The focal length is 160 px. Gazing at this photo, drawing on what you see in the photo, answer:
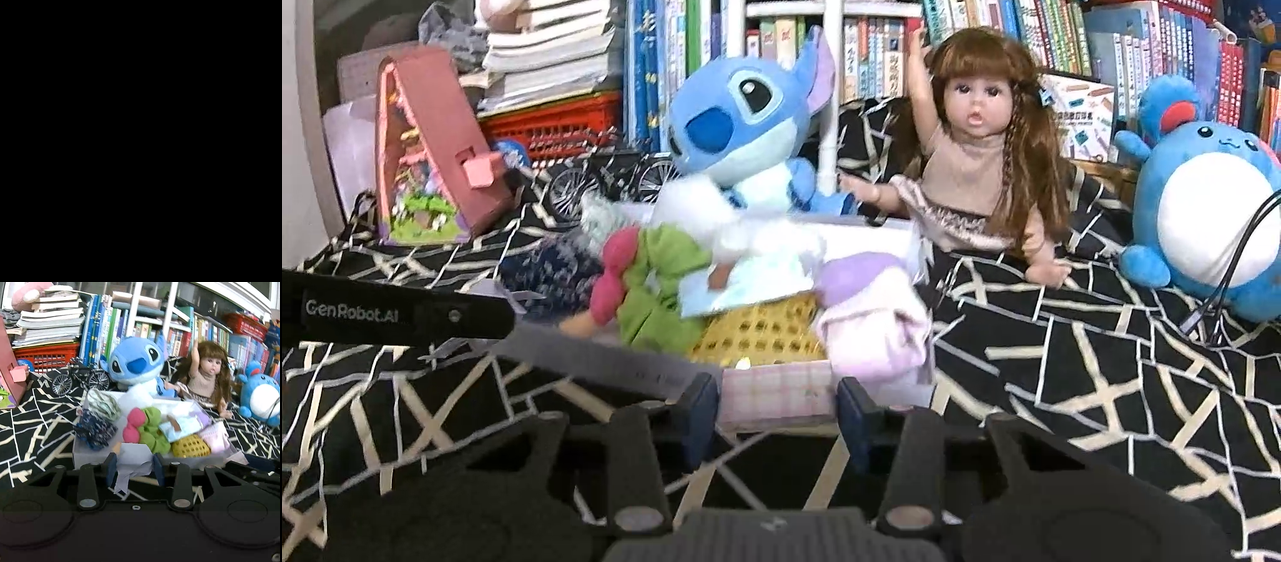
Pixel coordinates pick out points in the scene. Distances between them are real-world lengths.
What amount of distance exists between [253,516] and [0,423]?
0.415m

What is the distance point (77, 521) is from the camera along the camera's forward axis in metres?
0.046

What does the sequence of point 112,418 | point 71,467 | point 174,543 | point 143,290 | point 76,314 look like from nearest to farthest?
point 174,543 → point 71,467 → point 112,418 → point 76,314 → point 143,290

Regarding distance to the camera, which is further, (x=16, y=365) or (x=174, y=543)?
(x=16, y=365)

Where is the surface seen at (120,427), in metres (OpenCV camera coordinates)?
(-0.041, 0.011, 0.333)

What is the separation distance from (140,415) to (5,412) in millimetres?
334

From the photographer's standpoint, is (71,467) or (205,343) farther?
(205,343)

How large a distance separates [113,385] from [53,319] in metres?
0.280

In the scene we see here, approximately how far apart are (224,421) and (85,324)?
1.702 feet

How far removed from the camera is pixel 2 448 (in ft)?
0.685

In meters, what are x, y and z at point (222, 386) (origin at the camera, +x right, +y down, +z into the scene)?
(0.275, -0.115, 0.474)

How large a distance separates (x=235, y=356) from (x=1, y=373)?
82.0 cm

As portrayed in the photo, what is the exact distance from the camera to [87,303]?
0.361 metres

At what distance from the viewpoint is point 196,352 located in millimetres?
436

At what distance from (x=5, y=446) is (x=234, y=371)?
80.5cm

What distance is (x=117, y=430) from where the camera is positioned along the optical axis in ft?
1.050

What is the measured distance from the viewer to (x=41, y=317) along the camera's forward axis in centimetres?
31.0

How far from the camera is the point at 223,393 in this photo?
1.575 feet

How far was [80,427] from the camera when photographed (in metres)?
0.242

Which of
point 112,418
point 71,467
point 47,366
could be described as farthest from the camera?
point 47,366

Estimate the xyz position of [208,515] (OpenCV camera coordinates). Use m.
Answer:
(0.025, 0.035, 0.048)

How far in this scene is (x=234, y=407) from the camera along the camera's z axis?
55.8cm

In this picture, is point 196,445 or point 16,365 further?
point 16,365
